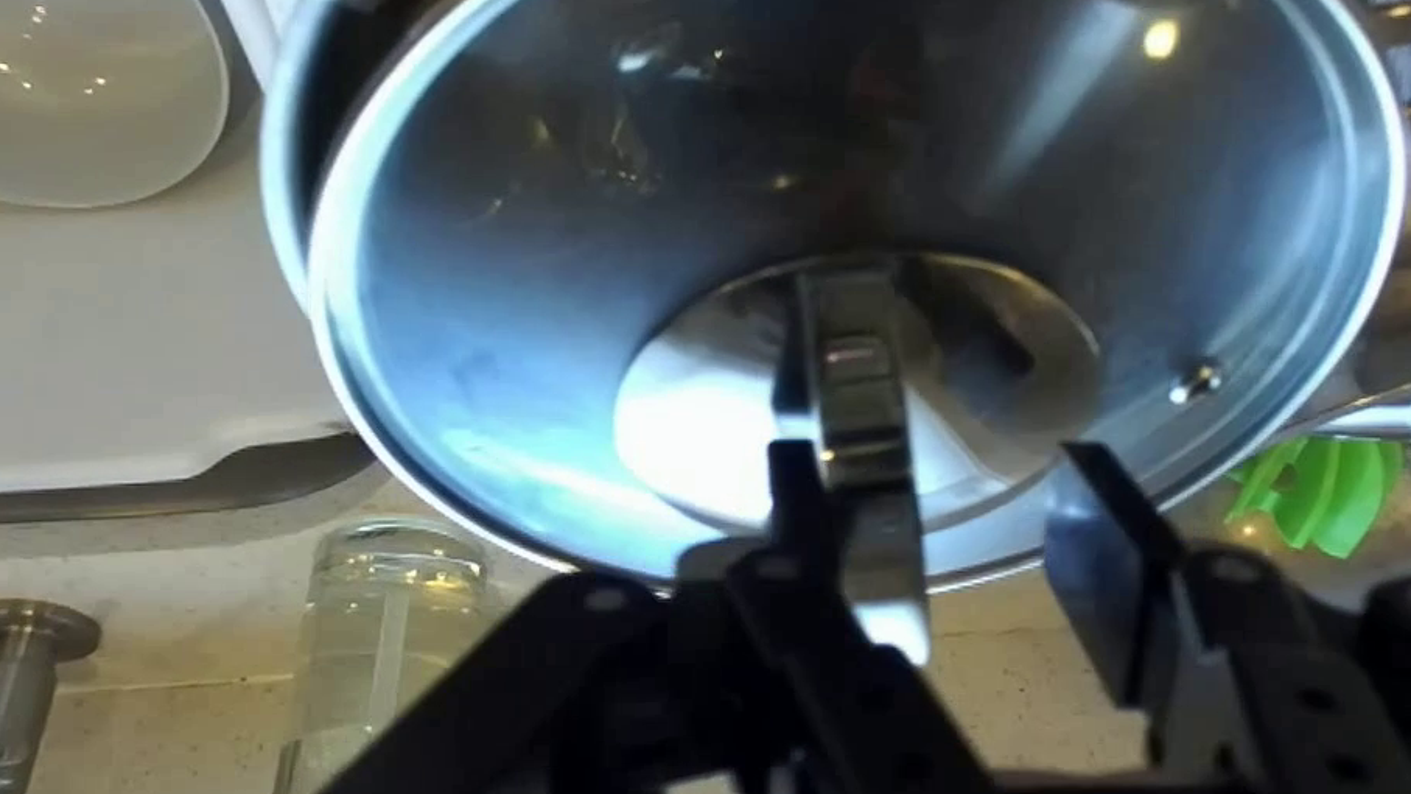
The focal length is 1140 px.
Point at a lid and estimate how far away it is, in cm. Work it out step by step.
Location: (965, 59)
Endpoints: (322, 193), (1398, 216)
Size in pixels = sqrt((1398 - 322)^2 + (216 - 193)^2) = 1076 px
Actual size: about 15.6 cm
Depth = focal length * actual size / size in pixels = 1140 * 15.6 / 1076 = 16.5 cm
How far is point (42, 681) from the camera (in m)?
0.463
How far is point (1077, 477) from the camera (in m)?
0.157
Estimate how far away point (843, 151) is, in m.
0.166
